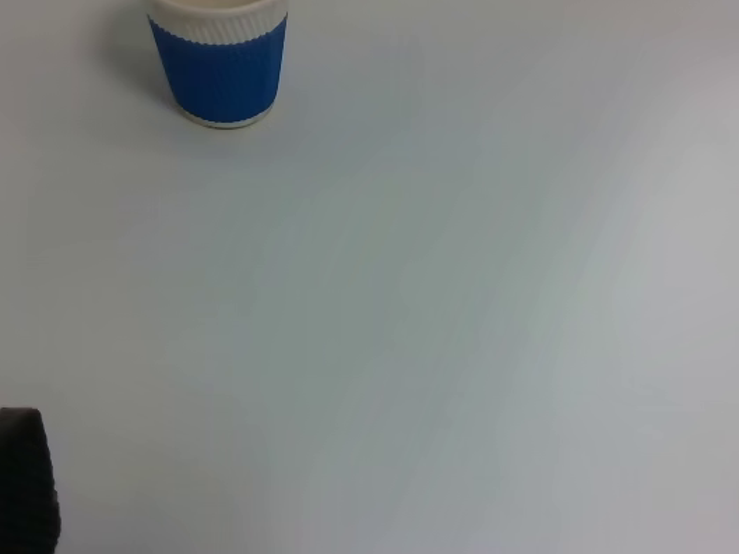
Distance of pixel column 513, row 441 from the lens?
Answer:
Looking through the camera, pixel column 513, row 441 is about 0.30 m away.
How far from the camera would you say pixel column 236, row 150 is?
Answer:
Looking through the camera, pixel column 236, row 150 is about 0.37 m away.
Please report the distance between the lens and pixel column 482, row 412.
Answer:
The z-distance from the camera to pixel column 482, row 412 is 0.31 m.
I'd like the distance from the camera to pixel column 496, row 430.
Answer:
Along the camera's viewing axis, pixel column 496, row 430 is 0.30 m out.
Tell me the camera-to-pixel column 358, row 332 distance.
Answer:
From where the picture was taken, pixel column 358, row 332 is about 0.32 m away.
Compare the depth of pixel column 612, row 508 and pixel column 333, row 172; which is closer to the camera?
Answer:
Of the two, pixel column 612, row 508 and pixel column 333, row 172, the one nearest the camera is pixel column 612, row 508.
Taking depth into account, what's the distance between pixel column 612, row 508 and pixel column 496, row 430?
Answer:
The estimated distance from pixel column 496, row 430 to pixel column 612, row 508 is 0.05 m.
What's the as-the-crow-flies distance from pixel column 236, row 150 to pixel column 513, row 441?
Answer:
A straight line from pixel column 236, row 150 to pixel column 513, row 441 would be 0.17 m long.
